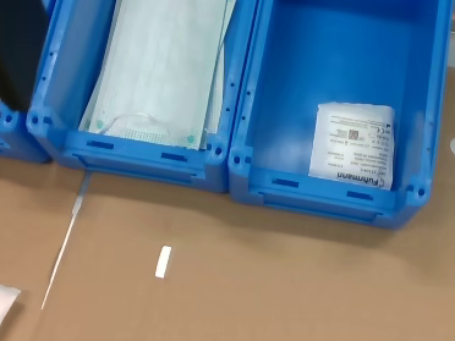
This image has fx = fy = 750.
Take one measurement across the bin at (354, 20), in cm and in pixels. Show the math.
Actual size: about 14.8 cm
Edges: (250, 50), (443, 81)
Size in pixels = sqrt((443 - 250)^2 + (81 - 50)^2) = 195 px
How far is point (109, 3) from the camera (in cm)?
68.3
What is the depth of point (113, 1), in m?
0.694
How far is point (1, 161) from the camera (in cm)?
65.4
